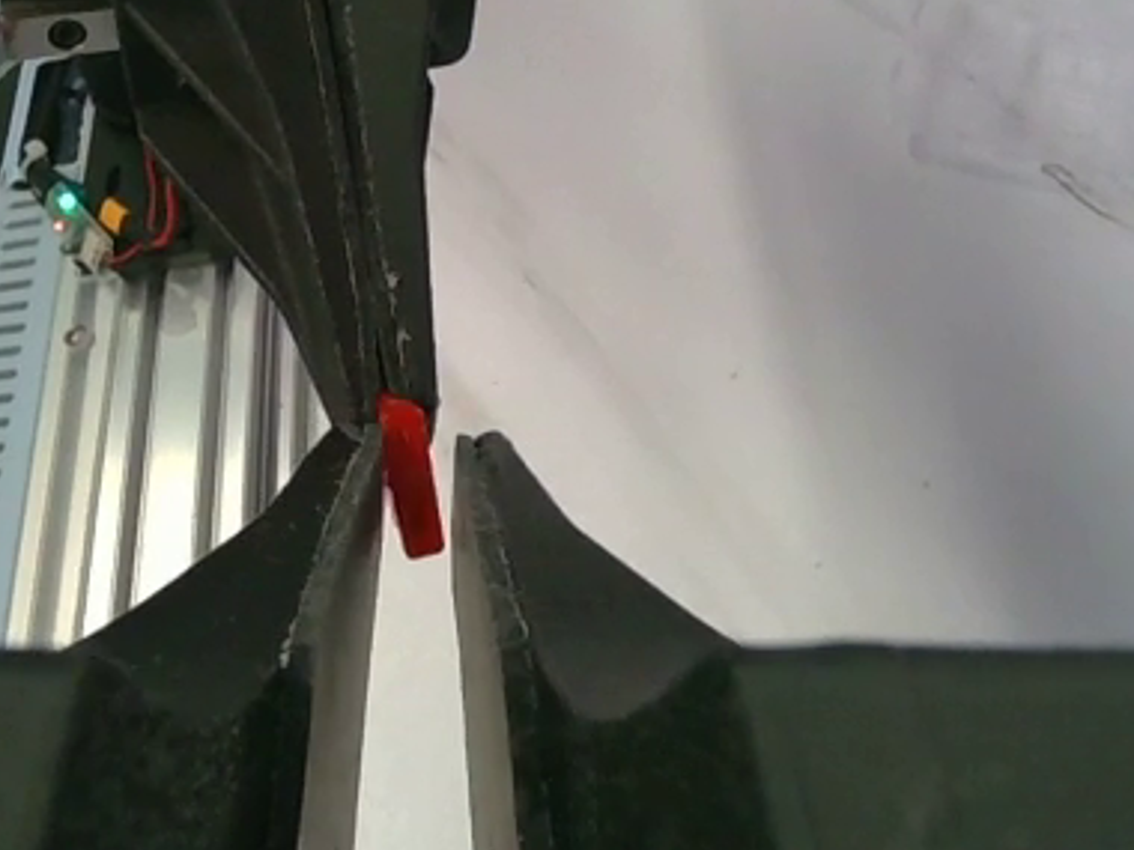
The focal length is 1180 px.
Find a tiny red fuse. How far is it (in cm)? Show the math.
Location: (407, 425)
Edges: (399, 398), (421, 555)
Span in pixels = √((421 - 399)² + (555 - 398)²) = 159 px
Physical span ≈ 2.2 cm
Distance = focal length × physical span / span in pixels = 1180 × 2.2 / 159 = 16.3 cm
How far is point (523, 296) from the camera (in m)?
0.445
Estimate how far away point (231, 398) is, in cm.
45.1
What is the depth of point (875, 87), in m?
0.458
